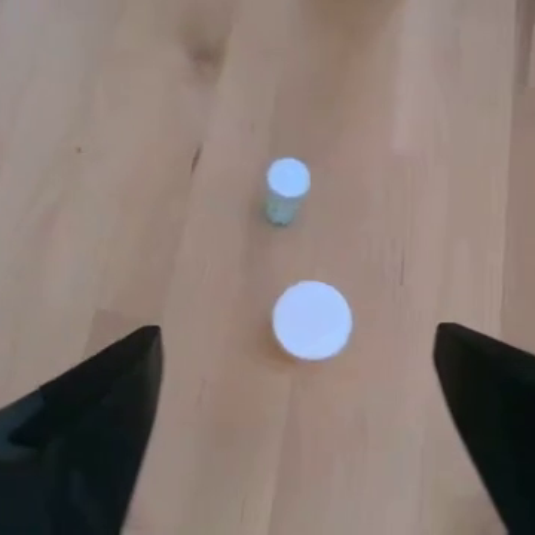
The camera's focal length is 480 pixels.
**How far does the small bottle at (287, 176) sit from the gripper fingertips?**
About 20.3 cm

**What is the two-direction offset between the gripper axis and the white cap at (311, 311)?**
1.8 cm to the right; 6.6 cm down

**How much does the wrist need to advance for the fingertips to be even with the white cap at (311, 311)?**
About 15.1 cm

